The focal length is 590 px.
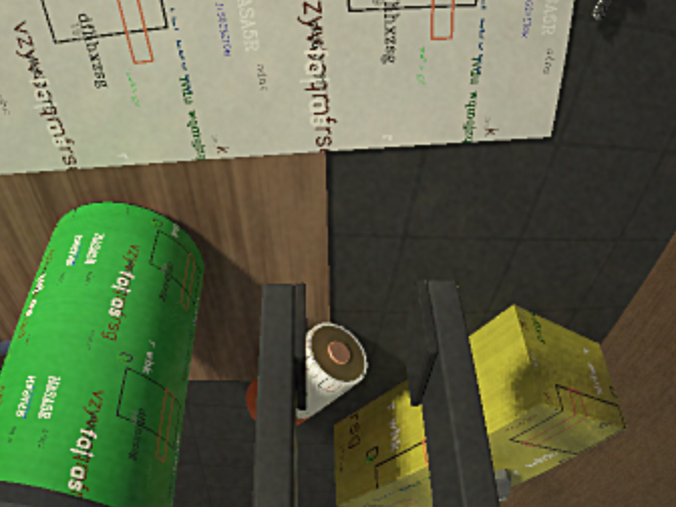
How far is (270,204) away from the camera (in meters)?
0.220

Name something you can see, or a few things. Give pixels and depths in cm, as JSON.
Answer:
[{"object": "can", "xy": [95, 387], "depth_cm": 16.1}, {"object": "plug", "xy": [503, 483], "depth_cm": 29.4}, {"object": "battery", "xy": [326, 369], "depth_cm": 25.9}, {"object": "box", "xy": [524, 407], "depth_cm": 24.8}]

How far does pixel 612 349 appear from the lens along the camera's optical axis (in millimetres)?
1591

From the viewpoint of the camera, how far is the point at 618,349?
5.236 feet

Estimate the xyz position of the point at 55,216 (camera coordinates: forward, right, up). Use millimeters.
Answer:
(221, -116, 13)

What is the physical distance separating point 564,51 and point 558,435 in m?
0.187

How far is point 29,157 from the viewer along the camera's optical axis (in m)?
0.198

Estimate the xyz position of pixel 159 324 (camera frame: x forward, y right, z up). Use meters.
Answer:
(0.190, -0.059, -0.025)

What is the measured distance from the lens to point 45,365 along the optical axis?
161 mm

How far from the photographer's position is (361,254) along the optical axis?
0.246 m

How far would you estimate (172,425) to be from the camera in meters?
0.179

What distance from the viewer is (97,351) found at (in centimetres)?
16.8
